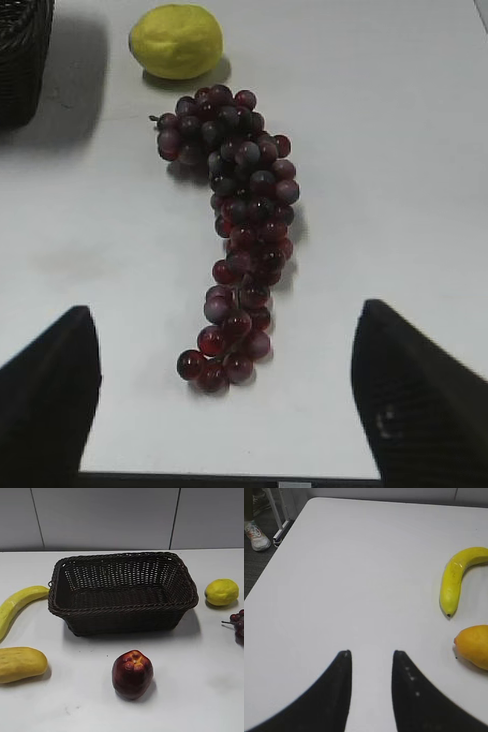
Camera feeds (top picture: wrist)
gap between jaw tips and the grape at (237, 224), in millimetres?
About 258 mm.
